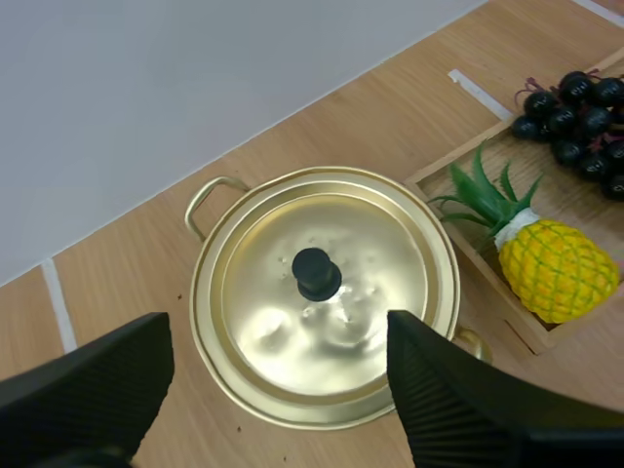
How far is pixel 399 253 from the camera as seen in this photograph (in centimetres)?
24.0

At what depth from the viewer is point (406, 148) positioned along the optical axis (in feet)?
1.180

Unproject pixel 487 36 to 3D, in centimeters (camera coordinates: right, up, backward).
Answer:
(18.1, 20.9, -40.1)

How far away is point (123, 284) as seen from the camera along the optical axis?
13.84 inches

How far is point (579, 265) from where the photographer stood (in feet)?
0.731

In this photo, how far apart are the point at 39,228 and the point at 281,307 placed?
0.871 feet

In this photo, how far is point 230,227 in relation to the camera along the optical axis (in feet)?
0.877

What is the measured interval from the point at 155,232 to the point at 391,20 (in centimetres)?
31.5

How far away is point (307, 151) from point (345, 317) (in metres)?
0.204

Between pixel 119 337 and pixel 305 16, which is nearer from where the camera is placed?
pixel 119 337

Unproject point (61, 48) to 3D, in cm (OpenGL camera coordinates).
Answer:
(-16.9, 12.1, -24.7)

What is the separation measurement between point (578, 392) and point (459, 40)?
13.87 inches

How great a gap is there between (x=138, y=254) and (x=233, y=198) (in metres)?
0.105

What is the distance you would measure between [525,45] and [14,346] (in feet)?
1.896

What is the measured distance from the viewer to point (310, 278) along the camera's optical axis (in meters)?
0.214

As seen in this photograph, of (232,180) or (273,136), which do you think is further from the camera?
(273,136)

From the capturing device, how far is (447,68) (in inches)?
15.47

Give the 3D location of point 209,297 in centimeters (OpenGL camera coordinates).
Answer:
(-7.3, -4.4, -25.0)

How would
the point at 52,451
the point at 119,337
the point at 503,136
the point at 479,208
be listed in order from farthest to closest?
the point at 503,136, the point at 479,208, the point at 119,337, the point at 52,451

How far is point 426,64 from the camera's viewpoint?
0.400m

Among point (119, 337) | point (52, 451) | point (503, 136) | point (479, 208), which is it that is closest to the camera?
point (52, 451)

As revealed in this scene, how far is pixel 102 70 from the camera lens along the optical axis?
271 mm
